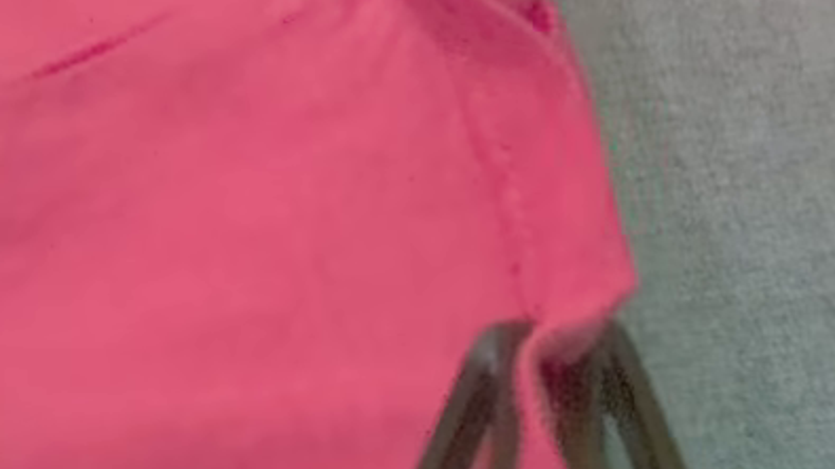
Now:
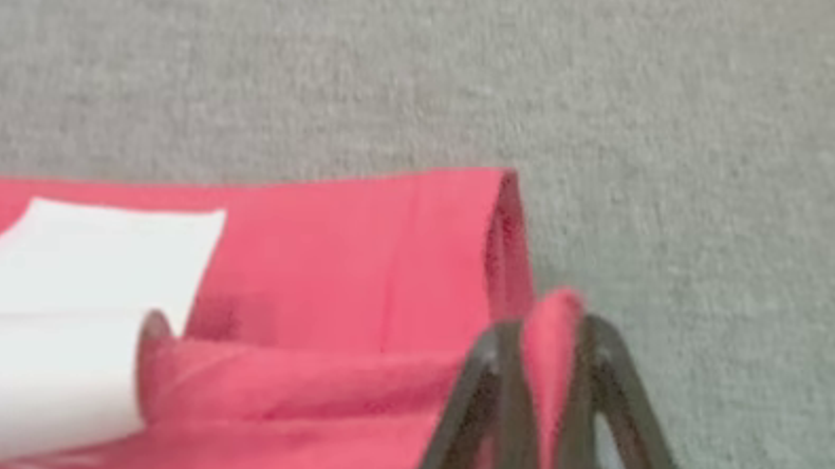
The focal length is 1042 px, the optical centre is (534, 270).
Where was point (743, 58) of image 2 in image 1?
out of view
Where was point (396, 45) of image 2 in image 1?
out of view
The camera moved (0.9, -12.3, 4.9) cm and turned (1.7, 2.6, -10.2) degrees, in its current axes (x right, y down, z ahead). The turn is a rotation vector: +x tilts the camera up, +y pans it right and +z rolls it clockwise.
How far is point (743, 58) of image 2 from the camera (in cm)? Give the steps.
Same point in image 1: out of view, so can't triangulate
Depth ≈ 22.6 cm
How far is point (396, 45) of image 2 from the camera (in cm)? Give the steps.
Same point in image 1: out of view, so can't triangulate
Depth ≈ 21.1 cm
